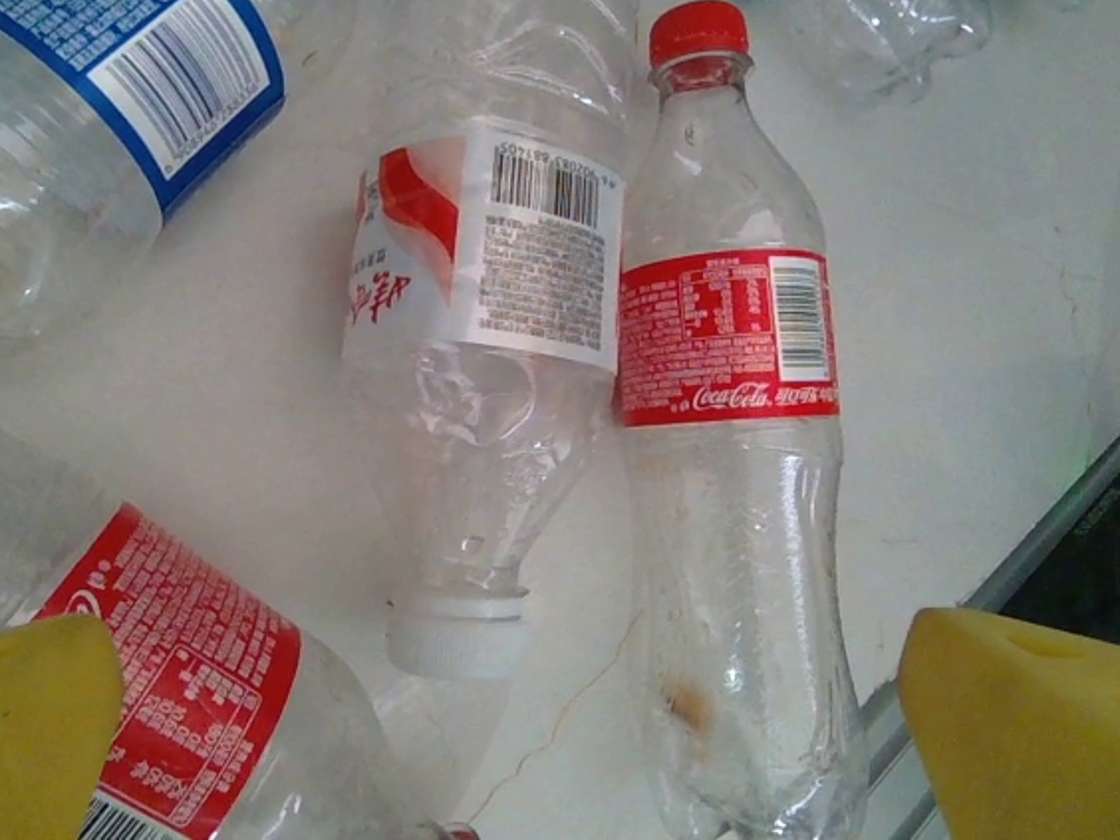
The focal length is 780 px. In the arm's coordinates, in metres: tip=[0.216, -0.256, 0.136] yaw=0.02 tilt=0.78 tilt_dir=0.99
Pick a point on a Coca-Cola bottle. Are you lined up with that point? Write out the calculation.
Coca-Cola bottle: at (731, 465)
Spot straight below the gripper: (276, 574)
Gap right in the picture ≈ 0.105 m
Gap up in the picture ≈ 0.026 m
Picture right, in the arm's axes = (cos(yaw), sin(yaw)) = (cos(0.02), sin(0.02)) = (1.000, 0.020)
Picture up, in the arm's axes = (-sin(yaw), cos(yaw)) = (-0.020, 1.000)
Move = gap right × picture right + gap up × picture up = 0.105 × (1.000, 0.020) + 0.026 × (-0.020, 1.000) = (0.104, 0.028) m
New position = tip + move = (0.216, -0.256) + (0.104, 0.028) = (0.320, -0.228) m
Length of the move = √(0.104² + 0.028²) = 0.108 m
Lined up (within 0.02 m)? 0.108 ≥ 0.02, so no
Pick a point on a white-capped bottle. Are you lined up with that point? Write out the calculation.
White-capped bottle: at (493, 286)
Spot straight below the gripper: (276, 574)
Gap right in the picture ≈ 0.029 m
Gap up in the picture ≈ 0.062 m
Picture right, in the arm's axes = (cos(yaw), sin(yaw)) = (cos(0.02), sin(0.02)) = (1.000, 0.020)
Picture up, in the arm's axes = (-sin(yaw), cos(yaw)) = (-0.020, 1.000)
Move = gap right × picture right + gap up × picture up = 0.029 × (1.000, 0.020) + 0.062 × (-0.020, 1.000) = (0.028, 0.063) m
New position = tip + move = (0.216, -0.256) + (0.028, 0.063) = (0.244, -0.193) m
Length of the move = √(0.028² + 0.063²) = 0.069 m
Lined up (within 0.02 m)? 0.069 ≥ 0.02, so no
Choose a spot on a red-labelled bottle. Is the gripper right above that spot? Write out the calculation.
Red-labelled bottle: at (175, 680)
Spot straight below the gripper: (276, 574)
Gap right in the picture ≈ -0.029 m
Gap up in the picture ≈ -0.011 m
Picture right, in the arm's axes = (cos(yaw), sin(yaw)) = (cos(0.02), sin(0.02)) = (1.000, 0.020)
Picture up, in the arm's axes = (-sin(yaw), cos(yaw)) = (-0.020, 1.000)
Move = gap right × picture right + gap up × picture up = -0.029 × (1.000, 0.020) + (-0.011) × (-0.020, 1.000) = (-0.029, -0.012) m
New position = tip + move = (0.216, -0.256) + (-0.029, -0.012) = (0.187, -0.268) m
Length of the move = √((-0.029)² + (-0.012)²) = 0.031 m
Lined up (within 0.02 m)? 0.031 ≥ 0.02, so no
